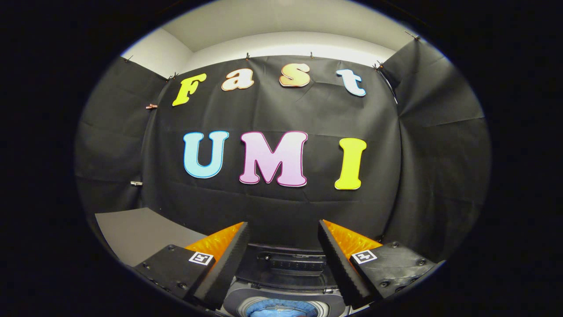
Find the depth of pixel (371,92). Somewhere near 29.0 in.
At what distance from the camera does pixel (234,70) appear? 30.9 in, roughly.
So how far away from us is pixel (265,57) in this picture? Its depth is about 30.8 in.
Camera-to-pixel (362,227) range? About 27.7 in from the camera.
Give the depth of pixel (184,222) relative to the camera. The camera is 29.2 in from pixel (184,222).
